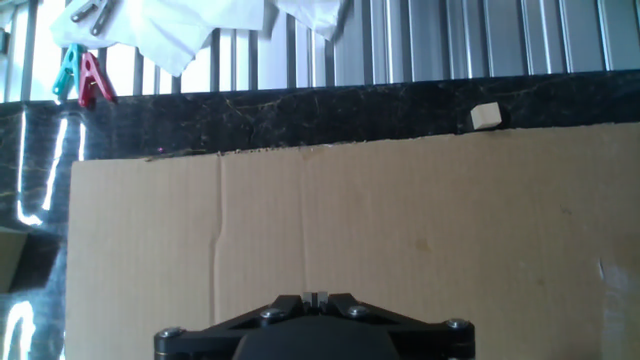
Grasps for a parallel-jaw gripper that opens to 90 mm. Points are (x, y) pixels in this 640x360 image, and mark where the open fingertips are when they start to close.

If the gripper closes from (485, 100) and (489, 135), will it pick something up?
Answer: Yes

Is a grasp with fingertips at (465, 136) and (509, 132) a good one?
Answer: No

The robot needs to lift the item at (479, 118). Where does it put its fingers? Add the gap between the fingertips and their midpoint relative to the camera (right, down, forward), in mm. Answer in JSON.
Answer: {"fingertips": [[462, 120], [506, 116]], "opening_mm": 42, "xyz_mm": [159, -57, 445]}

